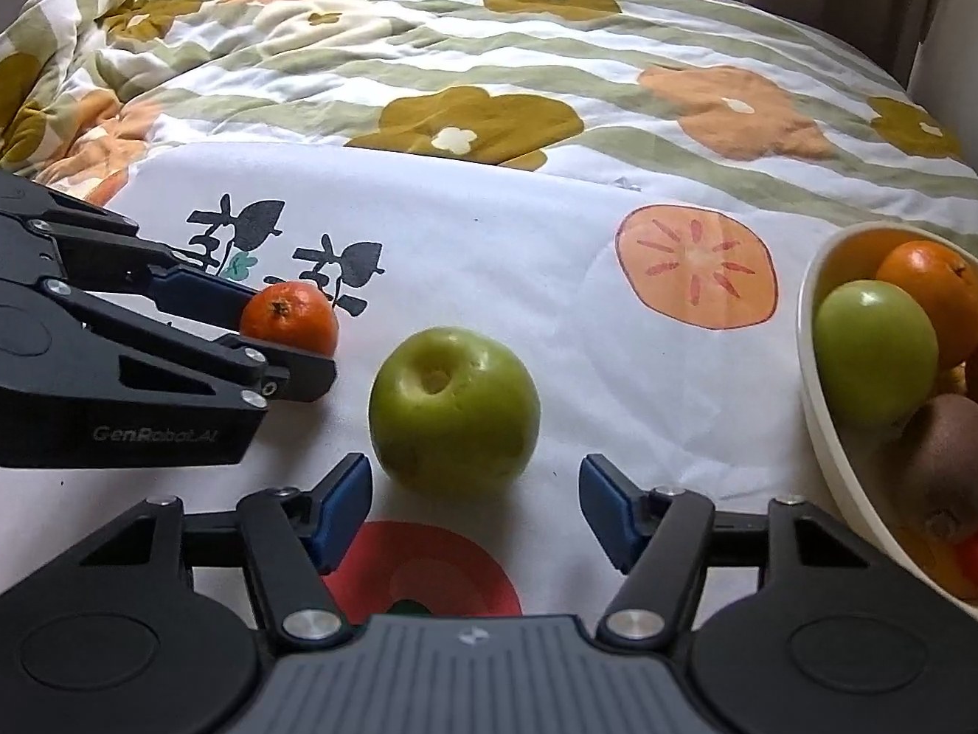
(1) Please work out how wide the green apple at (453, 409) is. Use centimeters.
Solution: 4.9 cm
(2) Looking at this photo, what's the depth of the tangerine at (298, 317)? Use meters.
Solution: 0.189 m
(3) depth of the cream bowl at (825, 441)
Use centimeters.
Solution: 14.9 cm
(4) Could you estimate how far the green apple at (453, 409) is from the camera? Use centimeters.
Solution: 14.7 cm
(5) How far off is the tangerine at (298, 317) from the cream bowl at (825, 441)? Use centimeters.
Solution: 18.5 cm
